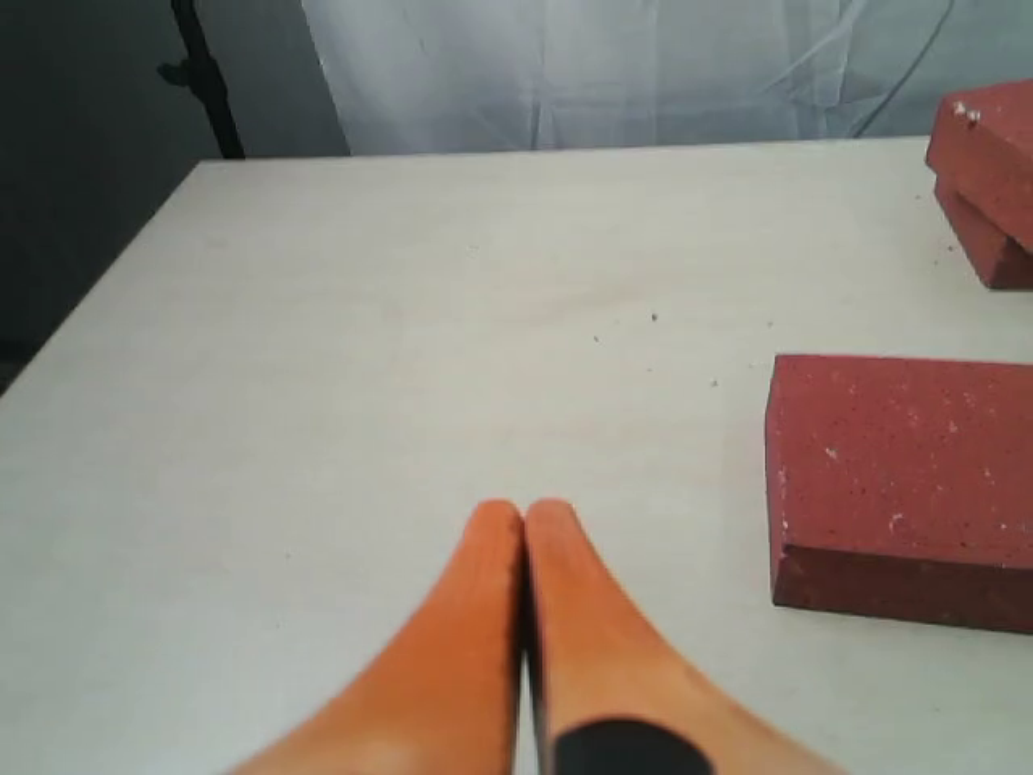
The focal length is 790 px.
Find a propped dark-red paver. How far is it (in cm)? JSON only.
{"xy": [901, 456], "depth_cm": 35.1}
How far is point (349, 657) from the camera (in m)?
0.359
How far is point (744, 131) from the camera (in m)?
0.715
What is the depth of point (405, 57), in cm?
70.5
